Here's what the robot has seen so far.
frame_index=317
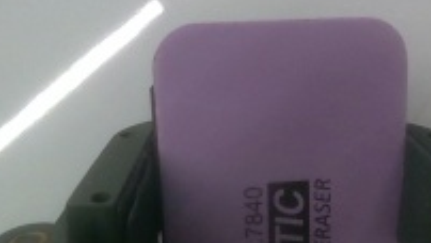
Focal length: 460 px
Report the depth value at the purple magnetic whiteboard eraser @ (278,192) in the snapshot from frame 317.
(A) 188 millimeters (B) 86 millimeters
B

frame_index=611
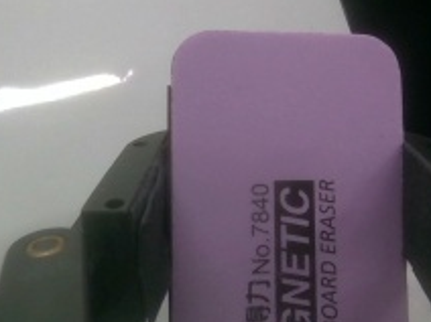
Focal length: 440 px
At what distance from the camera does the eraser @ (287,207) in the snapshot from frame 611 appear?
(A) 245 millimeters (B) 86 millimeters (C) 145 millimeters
B

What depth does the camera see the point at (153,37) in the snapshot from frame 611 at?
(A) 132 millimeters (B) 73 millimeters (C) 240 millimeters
C

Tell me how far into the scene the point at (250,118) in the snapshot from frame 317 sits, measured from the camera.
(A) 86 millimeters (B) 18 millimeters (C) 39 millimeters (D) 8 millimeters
A

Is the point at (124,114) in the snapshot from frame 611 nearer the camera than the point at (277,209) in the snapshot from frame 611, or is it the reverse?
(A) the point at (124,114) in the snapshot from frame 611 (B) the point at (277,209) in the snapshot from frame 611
B

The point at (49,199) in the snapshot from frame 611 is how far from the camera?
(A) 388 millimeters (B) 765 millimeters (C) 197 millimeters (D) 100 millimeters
C

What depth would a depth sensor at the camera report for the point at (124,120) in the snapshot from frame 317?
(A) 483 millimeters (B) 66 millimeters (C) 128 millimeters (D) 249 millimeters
C

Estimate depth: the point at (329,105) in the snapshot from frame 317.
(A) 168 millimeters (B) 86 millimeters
B

